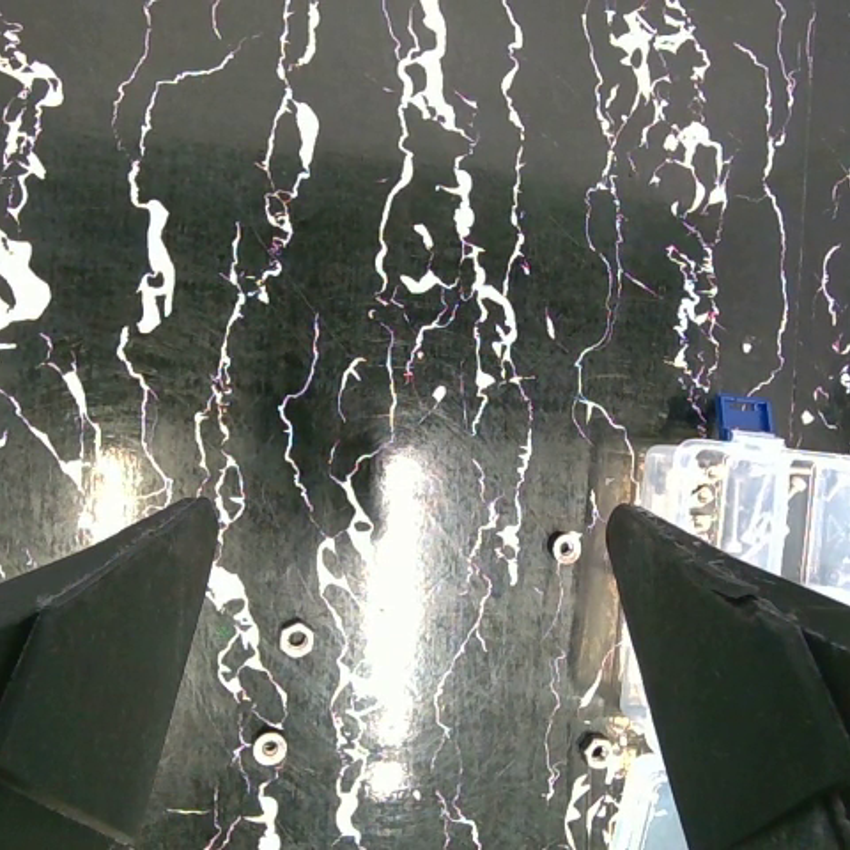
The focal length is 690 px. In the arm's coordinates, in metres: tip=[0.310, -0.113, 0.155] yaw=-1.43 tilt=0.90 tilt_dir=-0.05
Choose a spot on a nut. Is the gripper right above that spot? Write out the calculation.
Nut: at (298, 638)
Spot straight below the gripper: (335, 481)
Gap right in the picture ≈ -0.014 m
Gap up in the picture ≈ -0.066 m
Picture right, in the arm's axes = (cos(yaw), sin(yaw)) = (cos(-1.43), sin(-1.43)) = (0.140, -0.990)
Picture up, in the arm's axes = (-sin(yaw), cos(yaw)) = (0.990, 0.140)
Move = gap right · picture right + gap up · picture up = -0.014 · (0.140, -0.990) + (-0.066) · (0.990, 0.140) = (-0.067, 0.005) m
New position = tip + move = (0.310, -0.113) + (-0.067, 0.005) = (0.243, -0.108) m
Distance to move = √((-0.067)² + 0.005²) = 0.067 m
Lined up (within 0.02 m)? 0.067 ≥ 0.02, so no
